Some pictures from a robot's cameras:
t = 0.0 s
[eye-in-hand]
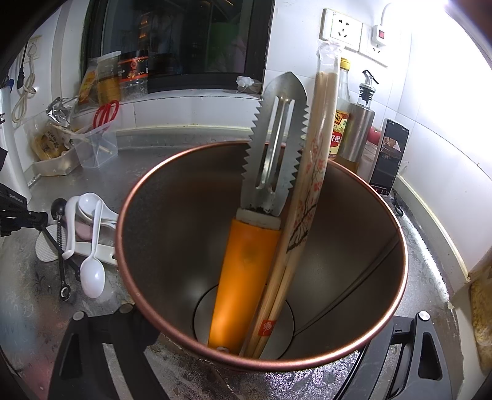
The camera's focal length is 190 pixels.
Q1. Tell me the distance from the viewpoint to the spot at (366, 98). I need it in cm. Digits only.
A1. 27.4

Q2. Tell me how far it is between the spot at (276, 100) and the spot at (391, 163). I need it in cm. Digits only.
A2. 37.3

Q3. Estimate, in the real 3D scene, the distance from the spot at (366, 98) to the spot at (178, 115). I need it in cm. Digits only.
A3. 41.1

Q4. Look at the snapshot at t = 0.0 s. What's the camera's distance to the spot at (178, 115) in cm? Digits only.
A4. 37.1

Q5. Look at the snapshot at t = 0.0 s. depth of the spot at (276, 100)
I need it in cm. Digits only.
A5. 7.6

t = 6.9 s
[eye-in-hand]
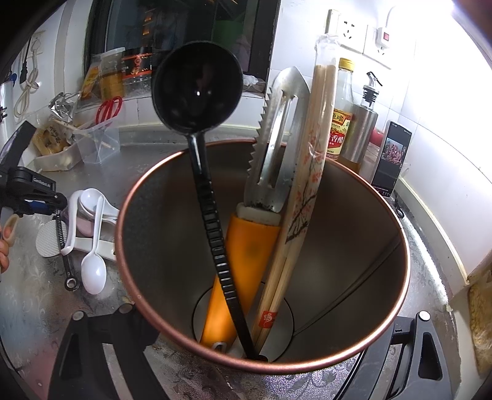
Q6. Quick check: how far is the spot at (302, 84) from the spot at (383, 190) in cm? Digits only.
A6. 38.7

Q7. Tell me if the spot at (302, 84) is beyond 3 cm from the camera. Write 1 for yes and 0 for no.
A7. 1

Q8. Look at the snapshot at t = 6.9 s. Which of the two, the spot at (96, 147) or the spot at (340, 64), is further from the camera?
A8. spot at (96, 147)

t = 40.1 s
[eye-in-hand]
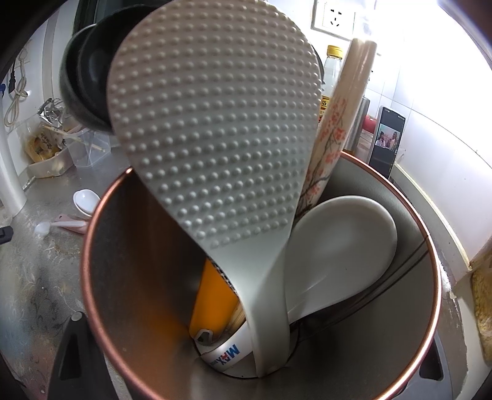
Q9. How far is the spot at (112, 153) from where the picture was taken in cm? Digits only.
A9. 35.7

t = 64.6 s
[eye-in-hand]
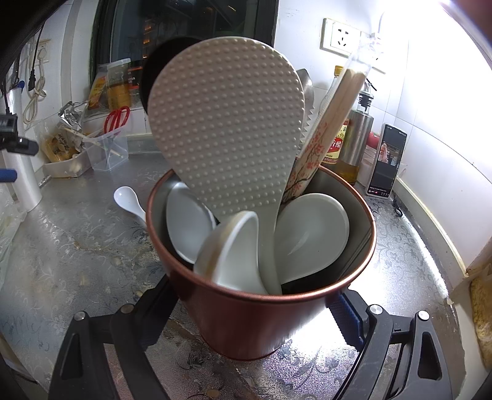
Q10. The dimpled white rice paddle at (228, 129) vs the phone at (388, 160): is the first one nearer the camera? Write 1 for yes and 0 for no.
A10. 1

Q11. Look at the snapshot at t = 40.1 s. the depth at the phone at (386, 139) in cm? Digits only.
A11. 29.5

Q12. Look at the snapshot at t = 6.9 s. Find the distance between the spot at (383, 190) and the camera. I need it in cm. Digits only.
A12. 34.2

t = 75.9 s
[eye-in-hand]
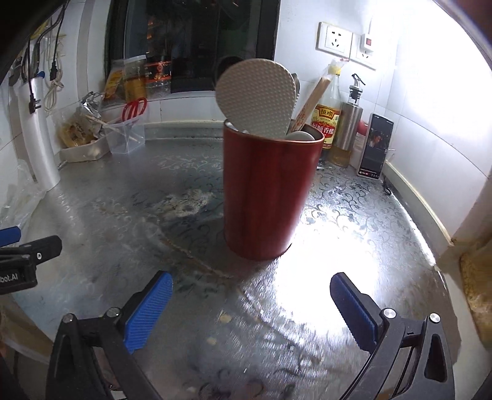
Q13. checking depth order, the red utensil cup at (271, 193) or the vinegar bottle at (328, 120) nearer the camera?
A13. red utensil cup

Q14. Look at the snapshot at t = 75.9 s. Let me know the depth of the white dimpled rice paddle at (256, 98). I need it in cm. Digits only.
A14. 14.3

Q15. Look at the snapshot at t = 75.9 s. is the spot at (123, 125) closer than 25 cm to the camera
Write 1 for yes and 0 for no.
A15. 0

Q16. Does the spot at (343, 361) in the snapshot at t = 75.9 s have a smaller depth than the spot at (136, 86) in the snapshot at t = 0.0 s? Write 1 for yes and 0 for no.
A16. 1

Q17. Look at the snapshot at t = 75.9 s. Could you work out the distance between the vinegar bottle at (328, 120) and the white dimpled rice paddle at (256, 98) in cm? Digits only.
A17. 32.9

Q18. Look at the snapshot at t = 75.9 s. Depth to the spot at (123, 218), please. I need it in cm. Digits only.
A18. 25.9

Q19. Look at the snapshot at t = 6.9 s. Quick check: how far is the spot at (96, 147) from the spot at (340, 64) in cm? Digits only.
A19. 53.1

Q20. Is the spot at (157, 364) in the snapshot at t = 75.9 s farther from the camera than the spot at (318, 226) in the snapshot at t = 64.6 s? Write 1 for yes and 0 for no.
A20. 1

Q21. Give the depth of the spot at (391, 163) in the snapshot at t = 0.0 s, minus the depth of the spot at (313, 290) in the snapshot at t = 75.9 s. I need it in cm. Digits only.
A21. 10.6

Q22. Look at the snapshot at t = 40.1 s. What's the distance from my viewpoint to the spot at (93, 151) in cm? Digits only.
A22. 30.7

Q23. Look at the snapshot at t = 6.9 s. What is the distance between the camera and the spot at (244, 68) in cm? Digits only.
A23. 39.5

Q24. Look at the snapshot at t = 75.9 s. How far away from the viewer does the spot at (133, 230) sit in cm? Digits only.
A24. 24.4

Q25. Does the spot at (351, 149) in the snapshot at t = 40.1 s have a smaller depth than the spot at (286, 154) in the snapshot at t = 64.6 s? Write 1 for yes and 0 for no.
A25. 0

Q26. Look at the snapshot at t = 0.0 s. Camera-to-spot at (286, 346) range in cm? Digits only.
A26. 13.4

